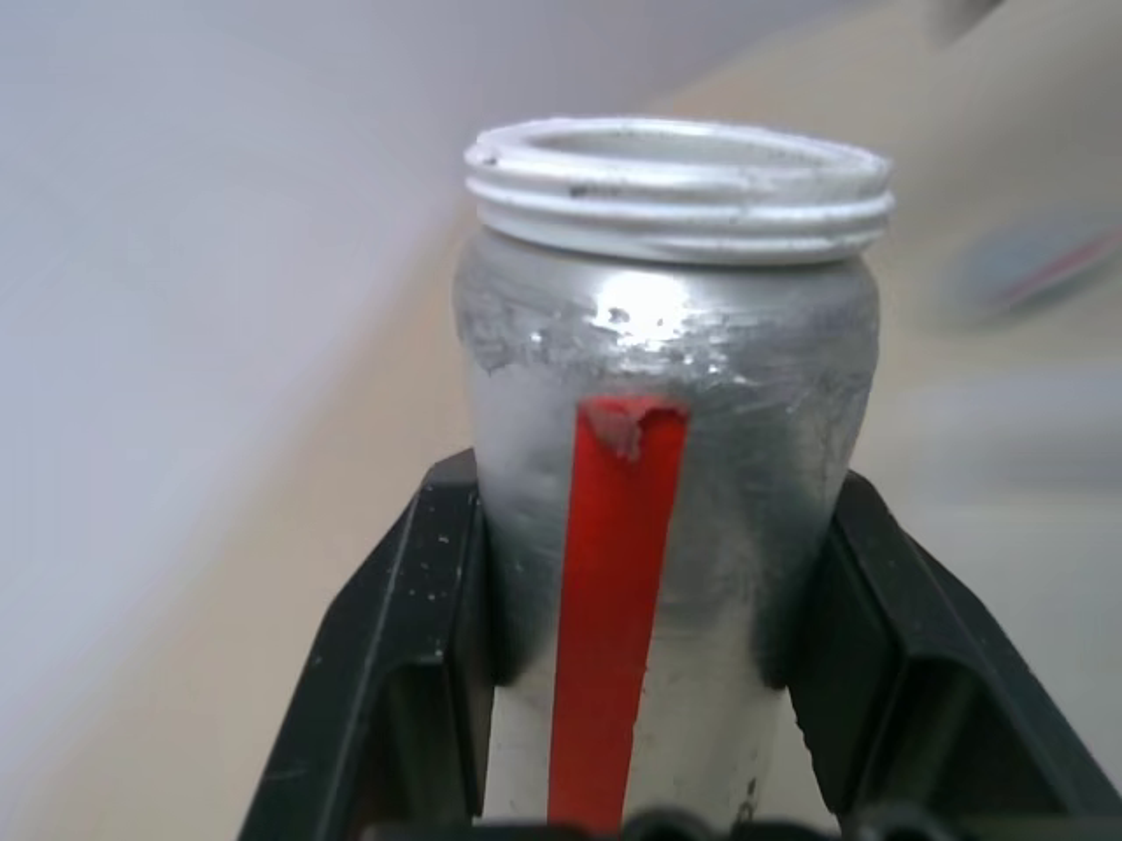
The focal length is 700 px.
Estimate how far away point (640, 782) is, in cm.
7.7
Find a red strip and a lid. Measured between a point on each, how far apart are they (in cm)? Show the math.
Red strip: at (628, 437), depth ≈ 5.7 cm
Lid: at (644, 188), depth ≈ 5.5 cm
Gap in the image plane ≈ 2.0 cm
Depth gap = 5.7 - 5.5 = 0.2 cm
Total distance = √(gap in the image plane² + depth gap²) = √(2.0² + 0.2²) = 2.0 cm
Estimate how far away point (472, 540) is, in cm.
6.9
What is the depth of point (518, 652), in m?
0.075
